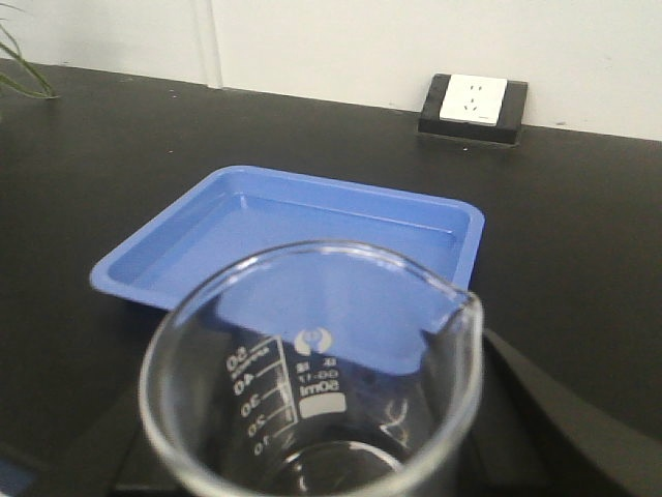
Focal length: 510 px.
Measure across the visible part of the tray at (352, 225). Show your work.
Real span ≈ 36.8 cm
Edge pixels: (121, 243), (483, 216)
Span in the image = √((483 - 121)² + (243 - 216)²) = 363 px
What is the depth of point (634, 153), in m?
0.733
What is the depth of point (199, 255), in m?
0.539
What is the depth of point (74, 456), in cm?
7.8
